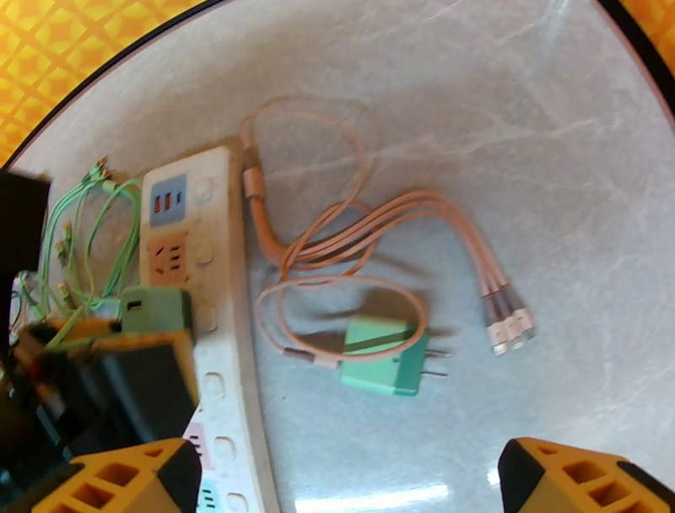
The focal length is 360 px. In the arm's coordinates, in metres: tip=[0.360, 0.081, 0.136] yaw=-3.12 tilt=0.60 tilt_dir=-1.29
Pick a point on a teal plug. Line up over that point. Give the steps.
Teal plug: pixel (392, 376)
Where the gripper would land: (385, 383)
Gap right in the picture: about 0.003 m
Gap up in the picture: about 0.004 m
Picture right, in the arm's axes = (cos(yaw), sin(yaw)) = (cos(-3.12), sin(-3.12)) = (-1.000, -0.022)
Picture up, in the arm's axes = (-sin(yaw), cos(yaw)) = (0.022, -1.000)
Move = gap right * picture right + gap up * picture up = 0.003 * (-1.000, -0.022) + 0.004 * (0.022, -1.000) = (-0.003, -0.004) m
Target = tip + move = (0.360, 0.081) + (-0.003, -0.004) = (0.357, 0.077) m
Distance to move = sqrt((-0.003)^2 + (-0.004)^2) = 0.005 m
Lined up to begin with (within 0.02 m)? 0.005 < 0.02, so yes
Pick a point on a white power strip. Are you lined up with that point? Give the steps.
White power strip: pixel (193, 218)
Where the gripper would land: (385, 383)
Gap right in the picture: about -0.123 m
Gap up in the picture: about 0.100 m
Picture right, in the arm's axes = (cos(yaw), sin(yaw)) = (cos(-3.12), sin(-3.12)) = (-1.000, -0.022)
Picture up, in the arm's axes = (-sin(yaw), cos(yaw)) = (0.022, -1.000)
Move = gap right * picture right + gap up * picture up = -0.123 * (-1.000, -0.022) + 0.100 * (0.022, -1.000) = (0.125, -0.097) m
Target = tip + move = (0.360, 0.081) + (0.125, -0.097) = (0.485, -0.016) m
Distance to move = sqrt(0.125^2 + (-0.097)^2) = 0.158 m
Lined up (within 0.02 m)? 0.158 >= 0.02, so no
